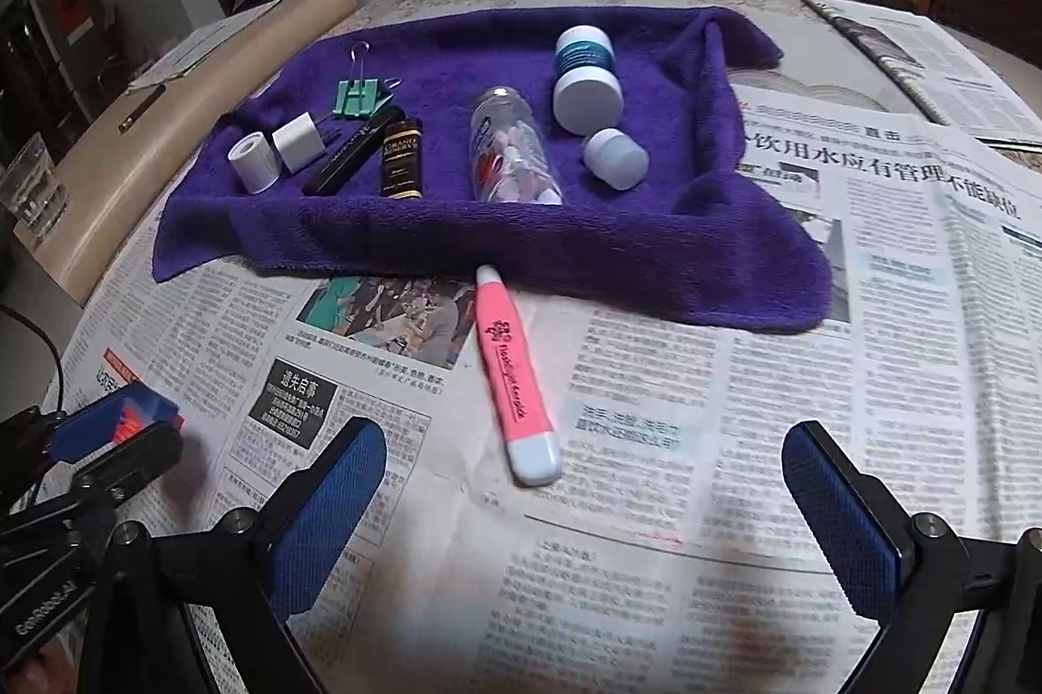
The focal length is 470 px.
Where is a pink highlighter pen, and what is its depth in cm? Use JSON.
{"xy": [513, 371], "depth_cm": 15.4}
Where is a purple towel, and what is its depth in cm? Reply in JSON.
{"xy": [591, 242], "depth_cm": 16.1}
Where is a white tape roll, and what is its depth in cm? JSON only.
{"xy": [254, 163], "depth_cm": 23.3}
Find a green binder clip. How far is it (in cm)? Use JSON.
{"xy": [360, 95], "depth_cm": 27.3}
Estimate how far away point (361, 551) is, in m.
0.13
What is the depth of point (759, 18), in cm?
34.7
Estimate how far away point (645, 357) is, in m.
0.17
